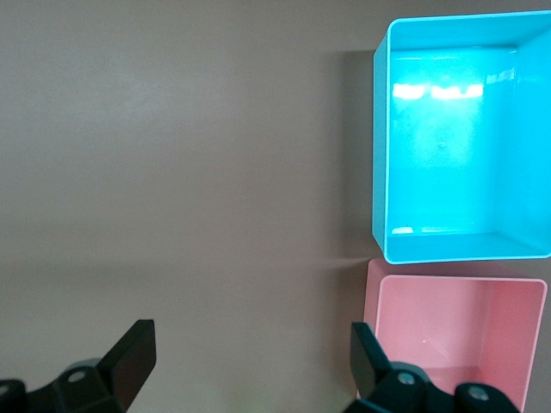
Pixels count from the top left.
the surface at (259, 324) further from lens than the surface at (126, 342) Yep
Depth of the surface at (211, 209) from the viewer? Roughly 57.2 cm from the viewpoint.
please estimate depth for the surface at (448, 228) It's about 58.1 cm away.
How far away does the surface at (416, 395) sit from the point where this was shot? Depth: 9.7 cm.
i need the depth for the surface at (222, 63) Its depth is about 52.5 cm.
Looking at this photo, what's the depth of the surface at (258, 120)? I'd estimate 54.2 cm.
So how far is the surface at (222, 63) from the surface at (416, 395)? 53.0 cm or so.
